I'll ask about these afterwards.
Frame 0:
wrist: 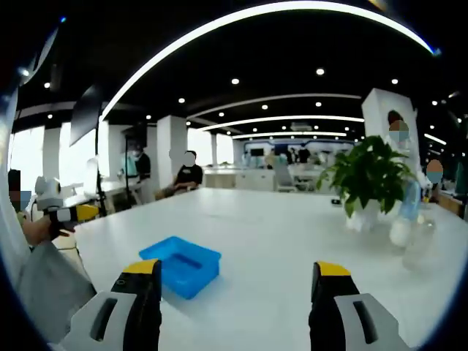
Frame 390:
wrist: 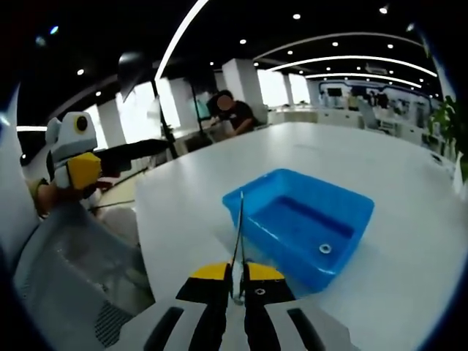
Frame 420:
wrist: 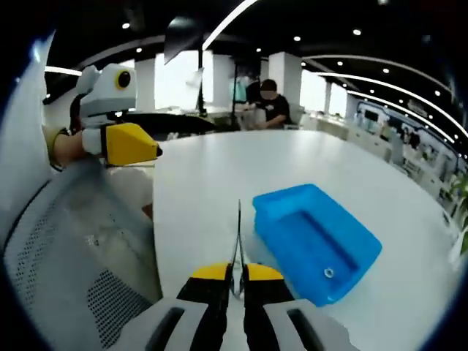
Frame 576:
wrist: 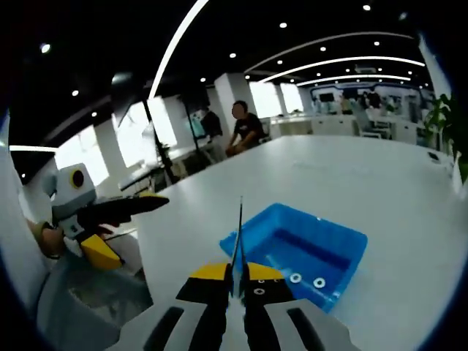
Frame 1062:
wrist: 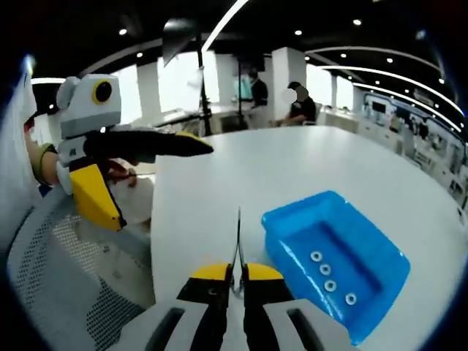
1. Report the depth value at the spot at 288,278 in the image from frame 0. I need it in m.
0.277 metres.
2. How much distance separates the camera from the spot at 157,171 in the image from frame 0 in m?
I'd say 4.157 metres.
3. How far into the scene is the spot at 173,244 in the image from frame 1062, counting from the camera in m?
0.199 metres from the camera.
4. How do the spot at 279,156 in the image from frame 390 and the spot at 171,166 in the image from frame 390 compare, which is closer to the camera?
That would be the spot at 279,156 in the image from frame 390.
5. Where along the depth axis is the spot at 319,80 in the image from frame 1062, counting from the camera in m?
That's 3.505 metres.
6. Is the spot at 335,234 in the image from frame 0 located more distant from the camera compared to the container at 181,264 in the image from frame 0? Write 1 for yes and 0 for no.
1
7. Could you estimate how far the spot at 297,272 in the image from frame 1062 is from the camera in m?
Somewhere near 0.115 metres.
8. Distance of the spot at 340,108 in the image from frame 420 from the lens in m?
Approximately 4.376 metres.
